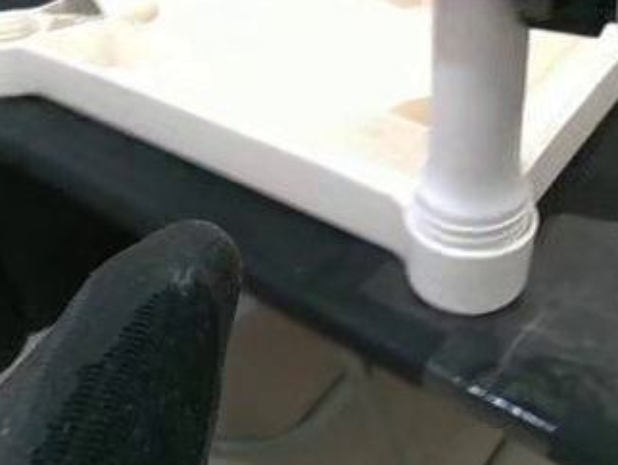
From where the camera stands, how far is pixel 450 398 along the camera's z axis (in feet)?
1.042

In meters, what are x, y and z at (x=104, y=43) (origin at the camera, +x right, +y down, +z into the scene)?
(-0.125, -0.116, 0.485)

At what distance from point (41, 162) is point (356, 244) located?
0.634 feet

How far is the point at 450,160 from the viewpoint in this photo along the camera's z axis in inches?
12.18

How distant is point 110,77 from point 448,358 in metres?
0.245

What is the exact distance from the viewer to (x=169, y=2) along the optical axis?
20.20 inches

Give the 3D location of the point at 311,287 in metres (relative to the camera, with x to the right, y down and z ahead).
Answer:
(0.002, 0.024, 0.358)

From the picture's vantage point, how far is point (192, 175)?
42.5 centimetres

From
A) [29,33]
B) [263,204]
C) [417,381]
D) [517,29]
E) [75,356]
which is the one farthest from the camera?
[29,33]

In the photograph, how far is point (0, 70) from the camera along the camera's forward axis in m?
0.482

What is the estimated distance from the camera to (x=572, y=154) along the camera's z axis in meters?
0.402

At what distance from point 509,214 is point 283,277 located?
0.358 feet

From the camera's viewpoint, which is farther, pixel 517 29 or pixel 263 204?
pixel 263 204

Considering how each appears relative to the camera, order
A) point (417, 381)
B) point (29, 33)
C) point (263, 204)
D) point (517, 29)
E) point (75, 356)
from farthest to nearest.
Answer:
point (29, 33) → point (263, 204) → point (417, 381) → point (517, 29) → point (75, 356)

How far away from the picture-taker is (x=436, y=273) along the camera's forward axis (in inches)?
12.89

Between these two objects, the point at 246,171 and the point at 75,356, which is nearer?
the point at 75,356

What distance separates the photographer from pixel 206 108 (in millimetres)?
409

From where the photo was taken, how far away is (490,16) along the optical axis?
25.7 centimetres

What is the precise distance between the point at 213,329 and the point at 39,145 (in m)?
0.400

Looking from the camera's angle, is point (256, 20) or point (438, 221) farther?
point (256, 20)

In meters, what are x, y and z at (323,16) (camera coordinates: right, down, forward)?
(0.010, -0.146, 0.522)

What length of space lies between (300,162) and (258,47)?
139 mm

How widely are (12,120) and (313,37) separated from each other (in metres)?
0.188
